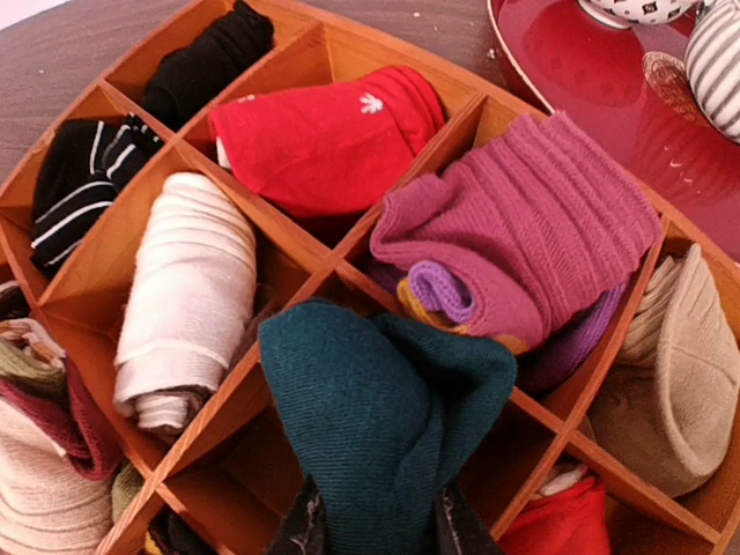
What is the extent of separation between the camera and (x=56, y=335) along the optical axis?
108 millimetres

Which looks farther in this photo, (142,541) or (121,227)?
(121,227)

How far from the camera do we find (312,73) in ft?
0.55

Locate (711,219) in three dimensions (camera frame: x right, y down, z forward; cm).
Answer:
(19.0, -3.1, 16.4)

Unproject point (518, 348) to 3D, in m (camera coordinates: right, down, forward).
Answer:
(0.040, 0.020, 0.103)

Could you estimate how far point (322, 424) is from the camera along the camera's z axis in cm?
7.3

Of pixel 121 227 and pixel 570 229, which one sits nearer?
pixel 570 229

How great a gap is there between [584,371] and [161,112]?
0.626 ft

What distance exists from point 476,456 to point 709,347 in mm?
91

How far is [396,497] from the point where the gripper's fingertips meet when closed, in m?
0.02

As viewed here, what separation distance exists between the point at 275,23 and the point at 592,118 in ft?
0.59

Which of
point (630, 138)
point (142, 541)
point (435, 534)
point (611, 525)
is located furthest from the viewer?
point (630, 138)

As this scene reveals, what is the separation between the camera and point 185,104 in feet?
0.50

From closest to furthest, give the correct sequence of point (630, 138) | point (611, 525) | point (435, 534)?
point (435, 534)
point (611, 525)
point (630, 138)

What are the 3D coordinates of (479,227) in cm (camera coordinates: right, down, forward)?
(3.0, -1.4, 11.0)

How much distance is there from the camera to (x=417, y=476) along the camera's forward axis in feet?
0.24

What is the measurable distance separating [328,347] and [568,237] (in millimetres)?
71

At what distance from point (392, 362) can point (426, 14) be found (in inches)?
9.45

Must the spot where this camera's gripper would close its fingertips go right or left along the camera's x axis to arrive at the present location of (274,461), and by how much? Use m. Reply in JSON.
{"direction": "left", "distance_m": 0.040}

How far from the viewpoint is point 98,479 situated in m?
0.08

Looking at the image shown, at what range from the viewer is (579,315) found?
0.12 metres

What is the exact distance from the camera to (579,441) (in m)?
0.09

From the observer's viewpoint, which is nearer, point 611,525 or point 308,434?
point 308,434

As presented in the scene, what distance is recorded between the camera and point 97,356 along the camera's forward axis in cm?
12.6

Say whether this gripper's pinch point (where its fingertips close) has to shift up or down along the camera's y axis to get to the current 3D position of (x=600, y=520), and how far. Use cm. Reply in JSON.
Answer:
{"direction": "down", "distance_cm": 2.0}

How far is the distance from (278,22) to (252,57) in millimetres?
23

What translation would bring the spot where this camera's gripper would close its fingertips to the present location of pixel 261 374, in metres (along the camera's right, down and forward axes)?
(-0.036, -0.025, 0.021)
